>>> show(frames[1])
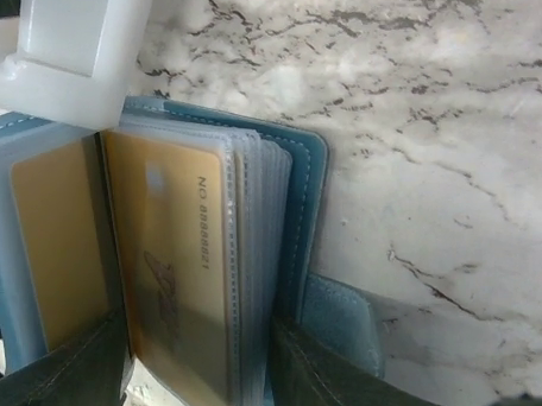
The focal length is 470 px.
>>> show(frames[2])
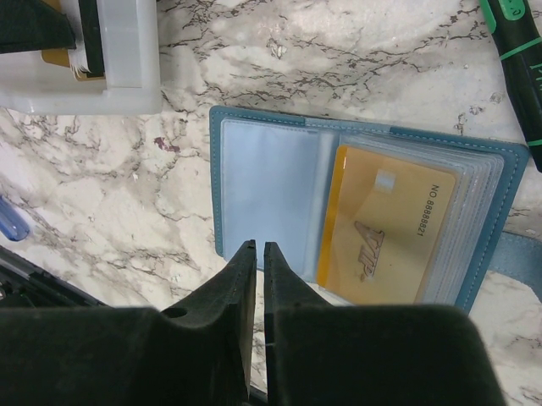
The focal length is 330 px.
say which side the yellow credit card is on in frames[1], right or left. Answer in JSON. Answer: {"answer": "left"}
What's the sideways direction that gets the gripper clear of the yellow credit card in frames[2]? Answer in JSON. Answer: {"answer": "left"}
